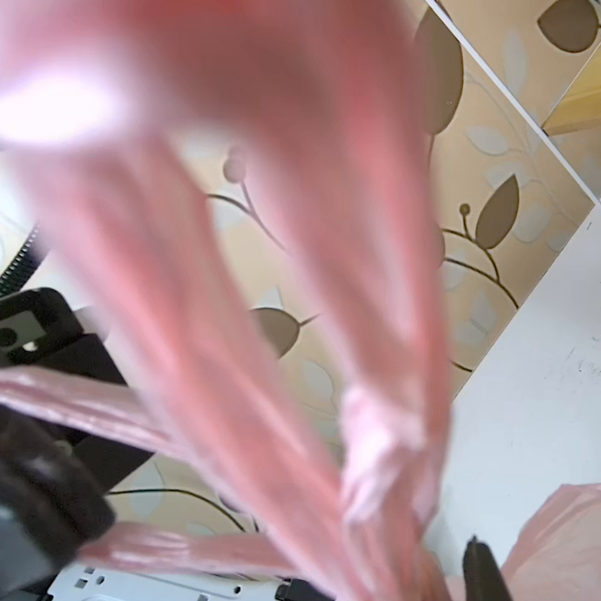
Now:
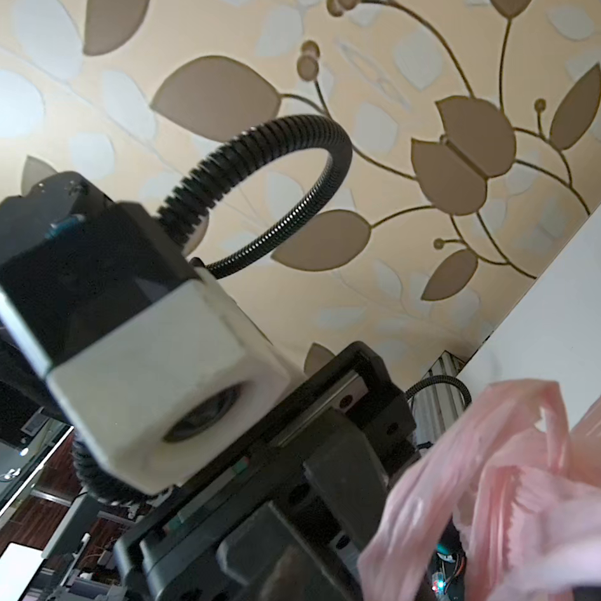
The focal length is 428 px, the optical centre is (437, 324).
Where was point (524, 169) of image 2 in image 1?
[454, 266]
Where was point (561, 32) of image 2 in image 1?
[479, 148]
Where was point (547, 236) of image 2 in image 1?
[480, 329]
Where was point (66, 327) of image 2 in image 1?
moved
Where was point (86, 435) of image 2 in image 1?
moved
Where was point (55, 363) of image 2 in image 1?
moved
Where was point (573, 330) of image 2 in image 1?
[512, 422]
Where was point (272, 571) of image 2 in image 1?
on the gripper
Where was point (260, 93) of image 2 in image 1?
[183, 193]
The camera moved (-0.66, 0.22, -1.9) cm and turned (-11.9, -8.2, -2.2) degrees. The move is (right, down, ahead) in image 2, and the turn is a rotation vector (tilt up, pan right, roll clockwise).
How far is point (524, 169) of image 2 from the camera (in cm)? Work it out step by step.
In image 1: (454, 266)
Lens distortion: small, but non-square pixels can throw off triangulation
Depth by eye ≈ 64.1 cm
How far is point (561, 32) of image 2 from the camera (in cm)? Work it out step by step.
In image 1: (479, 148)
Lens distortion: small, but non-square pixels can throw off triangulation
Depth by eye ≈ 56.8 cm
